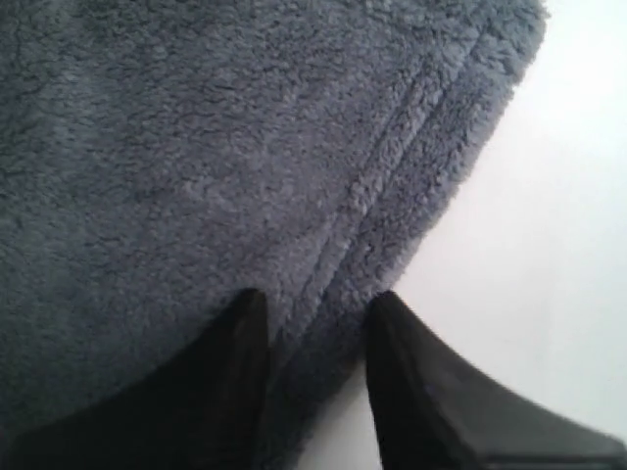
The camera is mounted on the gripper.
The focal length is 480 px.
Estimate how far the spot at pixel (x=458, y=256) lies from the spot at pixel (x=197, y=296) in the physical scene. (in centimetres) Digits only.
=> 6.8
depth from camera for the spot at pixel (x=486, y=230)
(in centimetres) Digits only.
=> 12.5
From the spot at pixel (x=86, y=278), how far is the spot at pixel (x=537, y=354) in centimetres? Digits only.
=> 11.8
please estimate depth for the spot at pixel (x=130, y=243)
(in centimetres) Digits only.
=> 12.2
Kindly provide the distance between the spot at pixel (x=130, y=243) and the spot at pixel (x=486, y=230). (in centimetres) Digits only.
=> 9.1
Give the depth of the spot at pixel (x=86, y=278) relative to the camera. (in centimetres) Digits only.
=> 12.2
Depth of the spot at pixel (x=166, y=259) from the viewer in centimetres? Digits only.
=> 12.2
